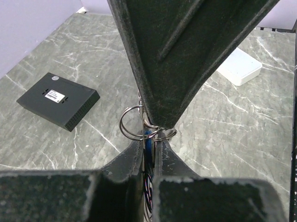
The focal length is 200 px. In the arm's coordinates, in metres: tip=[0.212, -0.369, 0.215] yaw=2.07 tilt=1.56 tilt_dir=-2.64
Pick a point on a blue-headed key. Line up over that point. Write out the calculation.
Blue-headed key: at (148, 144)
Spot straight below the gripper: (174, 203)
Gap right in the image ≈ 0.002 m
Gap up in the image ≈ -0.024 m, after correcting for the viewing angle (in raw pixels, the point is above the landing spot)
Image right, in the arm's axes = (cos(yaw), sin(yaw)) = (cos(2.07), sin(2.07)) = (-0.479, 0.878)
Image up, in the arm's axes = (-sin(yaw), cos(yaw)) = (-0.878, -0.479)
Move = gap right × image right + gap up × image up = 0.002 × (-0.479, 0.878) + (-0.024) × (-0.878, -0.479) = (0.020, 0.013) m
Goal = tip + move = (0.212, -0.369) + (0.020, 0.013) = (0.232, -0.356) m
Distance to move = √(0.020² + 0.013²) = 0.024 m
Lined up already (within 0.02 m)? 0.024 ≥ 0.02, so no
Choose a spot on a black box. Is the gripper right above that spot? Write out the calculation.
Black box: at (58, 100)
Spot straight below the gripper: (174, 203)
Gap right in the image ≈ -0.242 m
Gap up in the image ≈ 0.205 m
Image right, in the arm's axes = (cos(yaw), sin(yaw)) = (cos(2.07), sin(2.07)) = (-0.479, 0.878)
Image up, in the arm's axes = (-sin(yaw), cos(yaw)) = (-0.878, -0.479)
Move = gap right × image right + gap up × image up = -0.242 × (-0.479, 0.878) + 0.205 × (-0.878, -0.479) = (-0.064, -0.311) m
Goal = tip + move = (0.212, -0.369) + (-0.064, -0.311) = (0.148, -0.680) m
Distance to move = √((-0.064)² + (-0.311)²) = 0.318 m
Lined up (within 0.02 m)? 0.318 ≥ 0.02, so no
